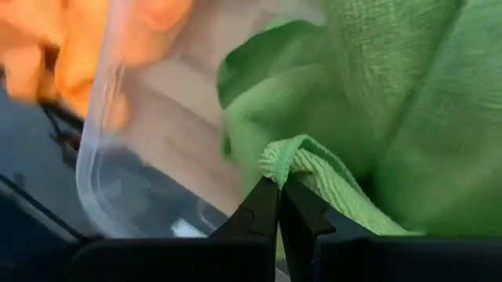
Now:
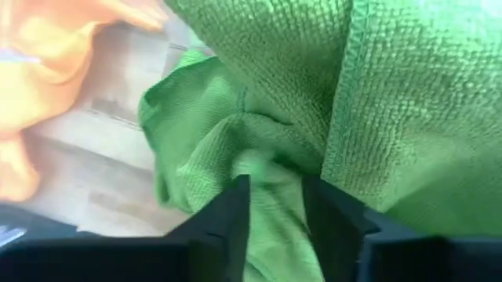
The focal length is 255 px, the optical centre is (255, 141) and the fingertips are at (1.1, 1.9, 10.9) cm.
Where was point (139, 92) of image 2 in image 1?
[221, 53]
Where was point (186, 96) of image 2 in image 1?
[261, 61]
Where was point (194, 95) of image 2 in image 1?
[269, 61]
